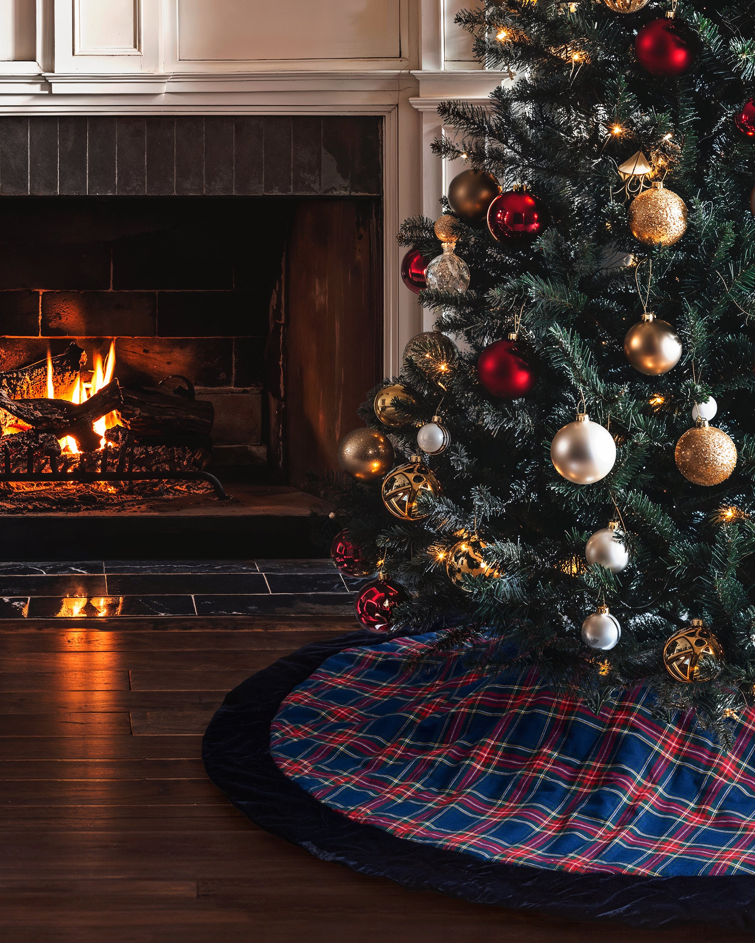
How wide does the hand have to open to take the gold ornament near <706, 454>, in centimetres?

~7.4 cm

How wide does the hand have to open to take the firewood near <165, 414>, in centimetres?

~9.8 cm

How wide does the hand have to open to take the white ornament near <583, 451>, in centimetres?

~8.2 cm

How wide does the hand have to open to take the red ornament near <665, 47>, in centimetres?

~7.8 cm

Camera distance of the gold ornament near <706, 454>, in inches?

~71.7 in

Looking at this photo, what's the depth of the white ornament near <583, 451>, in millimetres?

~1793 mm

